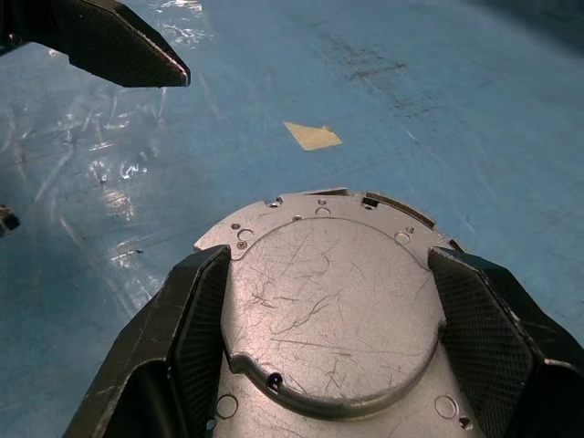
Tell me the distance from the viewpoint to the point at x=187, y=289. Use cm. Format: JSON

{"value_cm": 7.6}

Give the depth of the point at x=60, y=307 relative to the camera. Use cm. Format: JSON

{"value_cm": 14.1}

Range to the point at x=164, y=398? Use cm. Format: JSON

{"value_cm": 6.3}

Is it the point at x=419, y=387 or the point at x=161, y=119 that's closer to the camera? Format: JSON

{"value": "point at x=419, y=387"}

